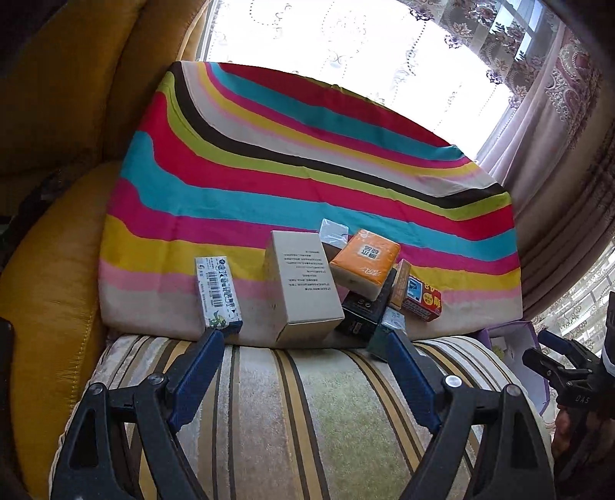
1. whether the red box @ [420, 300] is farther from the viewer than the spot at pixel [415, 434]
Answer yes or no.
Yes.
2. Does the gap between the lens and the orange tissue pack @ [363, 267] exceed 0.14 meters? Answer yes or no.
Yes.
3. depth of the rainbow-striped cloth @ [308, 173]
Somewhere near 0.399 meters.
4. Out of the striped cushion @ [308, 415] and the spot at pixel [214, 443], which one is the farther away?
That would be the striped cushion @ [308, 415].
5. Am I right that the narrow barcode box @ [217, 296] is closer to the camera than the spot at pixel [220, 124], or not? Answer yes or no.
Yes.
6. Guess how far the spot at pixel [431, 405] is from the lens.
I'd say 0.062 meters.
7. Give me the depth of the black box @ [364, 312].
About 0.205 meters.
